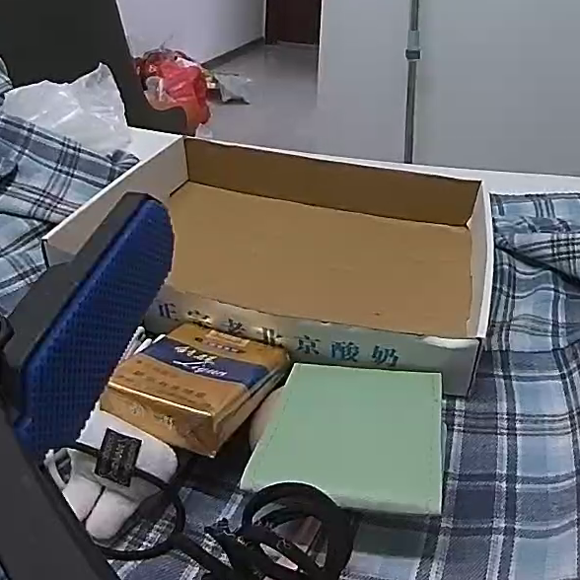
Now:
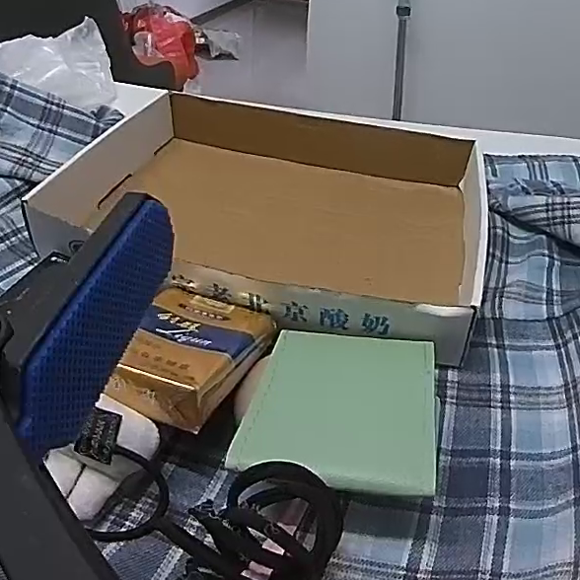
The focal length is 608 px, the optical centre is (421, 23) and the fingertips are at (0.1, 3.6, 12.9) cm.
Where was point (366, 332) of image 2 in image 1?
[376, 364]
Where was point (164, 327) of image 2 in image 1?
[181, 359]
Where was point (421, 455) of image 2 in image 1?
[429, 477]
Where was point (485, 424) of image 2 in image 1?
[492, 450]
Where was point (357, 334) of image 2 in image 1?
[367, 366]
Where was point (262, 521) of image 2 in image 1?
[276, 538]
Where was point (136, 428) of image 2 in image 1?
[154, 452]
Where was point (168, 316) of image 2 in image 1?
[184, 349]
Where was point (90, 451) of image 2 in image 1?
[109, 473]
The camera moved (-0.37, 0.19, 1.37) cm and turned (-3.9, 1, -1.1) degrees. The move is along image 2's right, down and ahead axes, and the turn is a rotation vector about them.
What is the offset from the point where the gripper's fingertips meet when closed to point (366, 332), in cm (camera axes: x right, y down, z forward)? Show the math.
In image 1: (376, 364)
Lens distortion: too large to triangulate
Depth by eye ~ 25.1 cm
Right of the camera ~ -2.5 cm
Down from the camera ~ 14.1 cm
From the fingertips = (right, down, depth) - fingertips = (-2.5, 14.1, 25.1) - (0.1, 3.6, 12.9) = (-2.6, 10.5, 12.2) cm
Between the fingers? no
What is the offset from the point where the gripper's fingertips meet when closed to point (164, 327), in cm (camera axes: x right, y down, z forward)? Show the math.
In image 1: (181, 359)
Lens distortion: too large to triangulate
Depth by eye ~ 21.4 cm
Right of the camera ~ -10.7 cm
Down from the camera ~ 12.7 cm
From the fingertips = (right, down, depth) - fingertips = (-10.7, 12.7, 21.4) - (0.1, 3.6, 12.9) = (-10.8, 9.1, 8.5) cm
Between the fingers? no
